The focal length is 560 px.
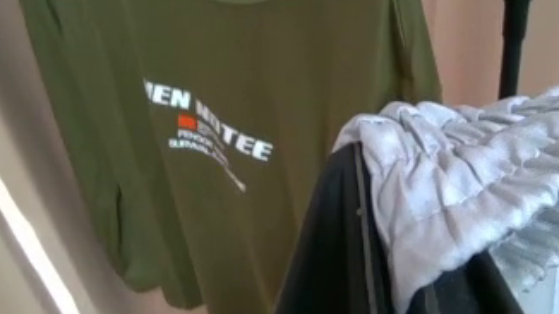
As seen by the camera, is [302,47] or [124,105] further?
[124,105]

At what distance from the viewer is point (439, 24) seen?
72.3 cm

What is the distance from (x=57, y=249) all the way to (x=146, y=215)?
0.361 ft

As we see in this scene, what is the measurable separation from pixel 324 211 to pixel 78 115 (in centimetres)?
54.2

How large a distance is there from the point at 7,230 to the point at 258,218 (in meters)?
0.287

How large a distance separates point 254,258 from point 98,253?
0.267 metres

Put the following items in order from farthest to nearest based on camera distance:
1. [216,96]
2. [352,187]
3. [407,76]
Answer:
[216,96] > [407,76] > [352,187]

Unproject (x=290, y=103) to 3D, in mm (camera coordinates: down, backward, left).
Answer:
(-37, -393, -9)

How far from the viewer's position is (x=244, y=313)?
24.74 inches

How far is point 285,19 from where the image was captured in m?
0.361

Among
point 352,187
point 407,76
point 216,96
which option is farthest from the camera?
point 216,96

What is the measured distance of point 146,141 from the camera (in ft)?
1.897

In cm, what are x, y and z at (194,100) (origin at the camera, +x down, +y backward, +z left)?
(-4.7, -48.5, 7.0)

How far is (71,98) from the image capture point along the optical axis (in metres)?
0.586

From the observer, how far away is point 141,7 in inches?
17.77

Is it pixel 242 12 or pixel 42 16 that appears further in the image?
pixel 42 16

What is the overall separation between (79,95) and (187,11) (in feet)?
0.711

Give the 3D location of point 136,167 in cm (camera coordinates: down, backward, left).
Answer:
(1.1, -61.1, 14.9)

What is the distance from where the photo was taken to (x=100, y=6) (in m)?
0.493

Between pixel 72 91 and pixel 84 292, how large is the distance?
268mm

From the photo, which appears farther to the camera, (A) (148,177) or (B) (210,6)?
(A) (148,177)

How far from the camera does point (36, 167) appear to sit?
2.025ft

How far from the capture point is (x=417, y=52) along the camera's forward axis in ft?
1.018
